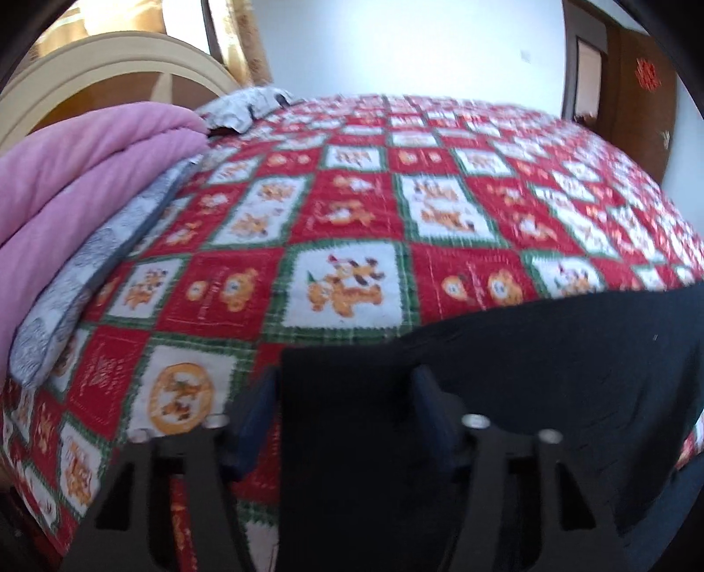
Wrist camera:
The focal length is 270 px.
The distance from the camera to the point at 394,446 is 104mm.
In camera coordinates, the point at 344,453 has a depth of 103mm.
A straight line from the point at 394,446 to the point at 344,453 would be 22mm long.
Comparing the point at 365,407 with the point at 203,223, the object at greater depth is the point at 203,223.
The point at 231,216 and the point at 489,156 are 392mm apart.
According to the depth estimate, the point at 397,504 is 89mm from the camera.
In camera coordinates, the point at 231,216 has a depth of 278mm.
